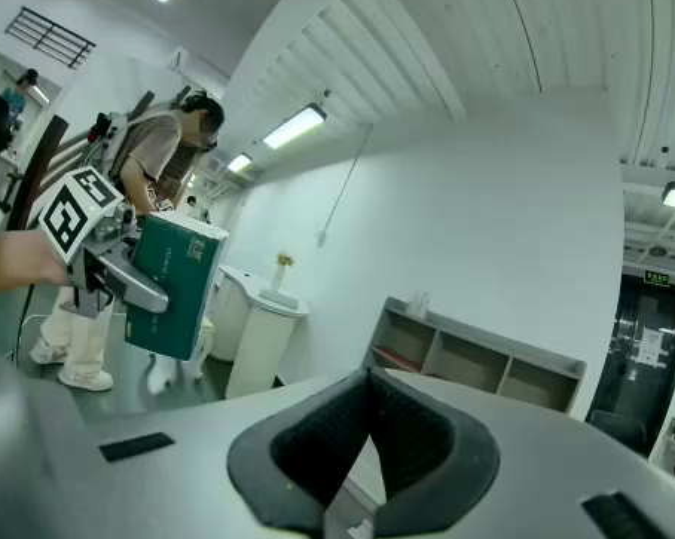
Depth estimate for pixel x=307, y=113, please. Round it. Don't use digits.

One hundred eighty-two centimetres

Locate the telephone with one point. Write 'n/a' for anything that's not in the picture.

n/a

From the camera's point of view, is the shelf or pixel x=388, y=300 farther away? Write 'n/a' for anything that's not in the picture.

Pixel x=388, y=300

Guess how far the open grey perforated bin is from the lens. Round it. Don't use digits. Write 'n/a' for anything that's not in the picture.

n/a

